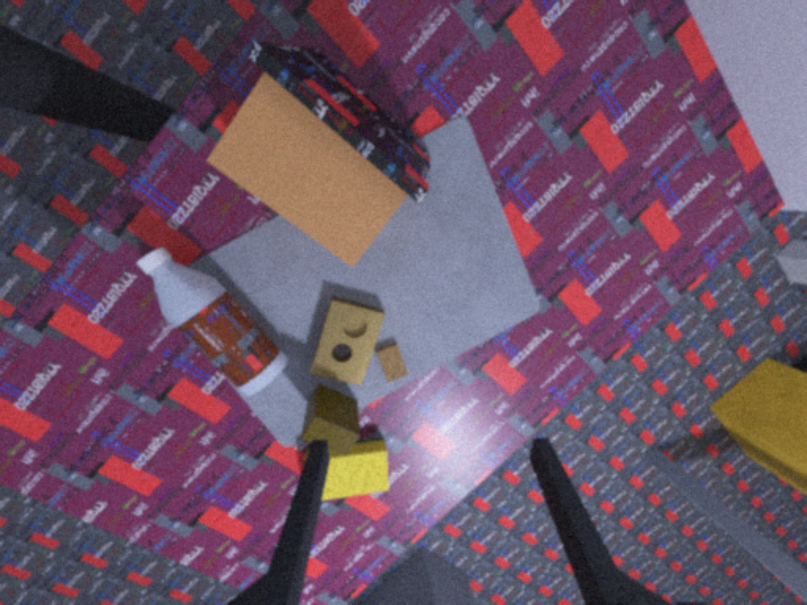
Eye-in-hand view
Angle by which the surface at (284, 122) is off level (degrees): 0 degrees
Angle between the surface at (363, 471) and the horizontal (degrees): 0 degrees
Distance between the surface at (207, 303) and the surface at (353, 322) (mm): 166 mm
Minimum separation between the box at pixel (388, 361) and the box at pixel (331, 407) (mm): 52 mm
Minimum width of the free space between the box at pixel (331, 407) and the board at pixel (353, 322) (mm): 20 mm
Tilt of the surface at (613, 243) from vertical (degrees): 90 degrees
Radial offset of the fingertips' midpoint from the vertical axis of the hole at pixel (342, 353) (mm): 115 mm
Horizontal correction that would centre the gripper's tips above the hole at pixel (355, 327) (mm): 76 mm
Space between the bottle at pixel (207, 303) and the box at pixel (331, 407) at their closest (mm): 61 mm
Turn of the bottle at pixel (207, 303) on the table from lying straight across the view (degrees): 56 degrees
